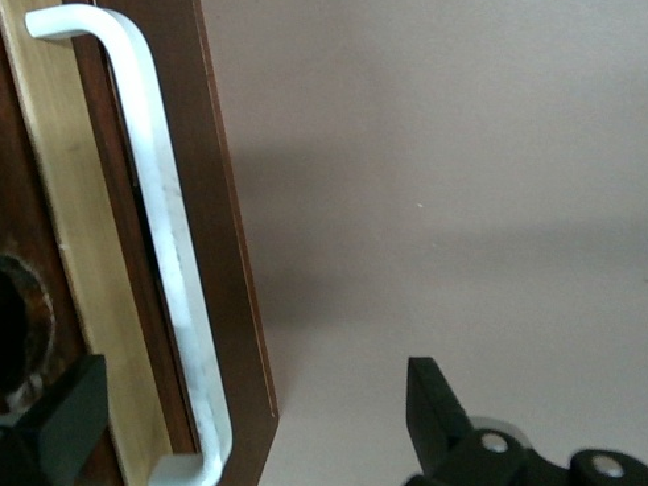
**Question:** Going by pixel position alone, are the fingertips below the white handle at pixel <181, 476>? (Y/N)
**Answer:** N

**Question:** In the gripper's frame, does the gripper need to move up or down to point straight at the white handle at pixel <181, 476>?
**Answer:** down

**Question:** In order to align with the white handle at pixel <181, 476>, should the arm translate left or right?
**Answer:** left

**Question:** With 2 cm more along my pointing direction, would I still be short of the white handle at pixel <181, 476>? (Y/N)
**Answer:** N

